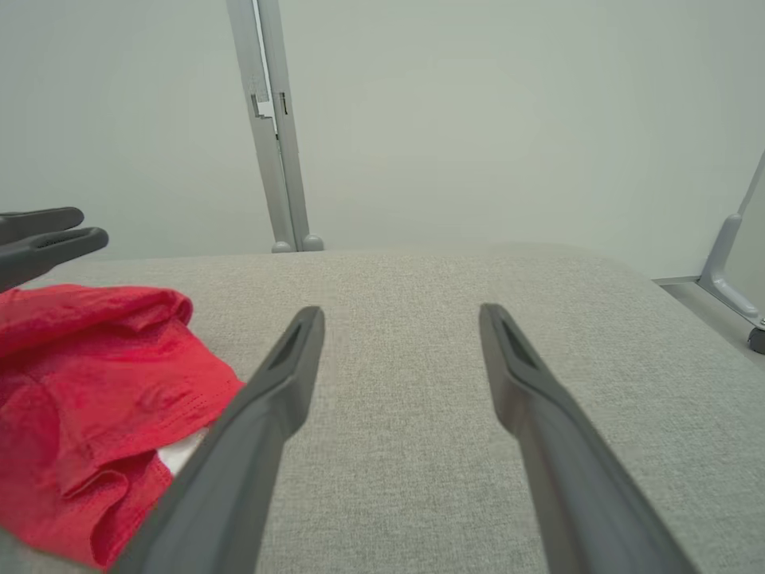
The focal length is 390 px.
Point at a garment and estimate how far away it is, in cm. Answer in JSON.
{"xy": [77, 359], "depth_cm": 22.1}
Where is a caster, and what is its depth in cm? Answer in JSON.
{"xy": [764, 342], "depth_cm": 84.0}
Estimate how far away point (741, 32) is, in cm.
64.0
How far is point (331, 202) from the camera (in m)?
0.733
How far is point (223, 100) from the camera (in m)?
0.621
